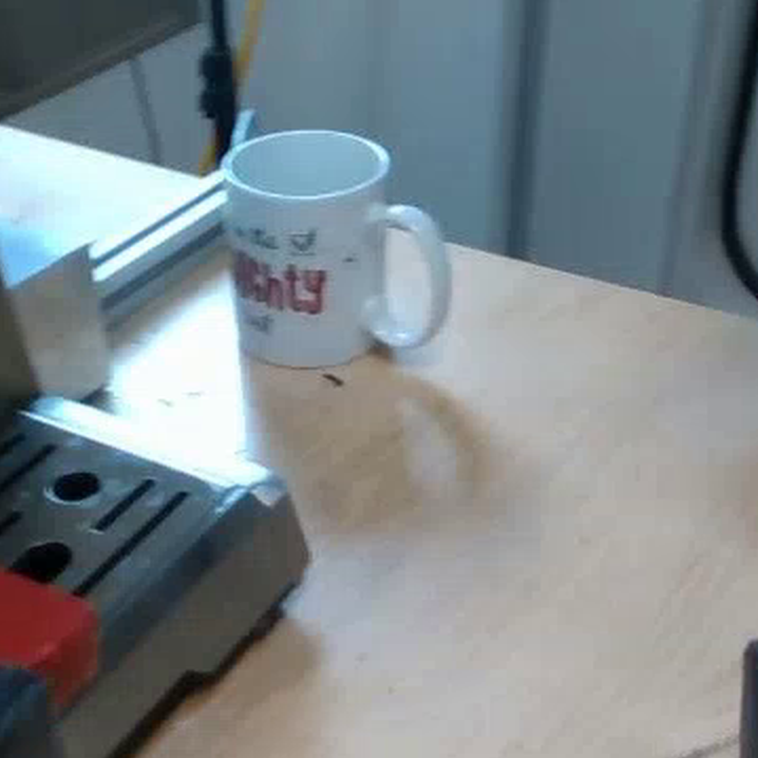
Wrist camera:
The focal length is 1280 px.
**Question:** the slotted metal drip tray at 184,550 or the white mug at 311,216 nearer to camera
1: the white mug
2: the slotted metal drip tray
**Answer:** 2

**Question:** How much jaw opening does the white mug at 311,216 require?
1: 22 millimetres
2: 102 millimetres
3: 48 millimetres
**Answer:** 2

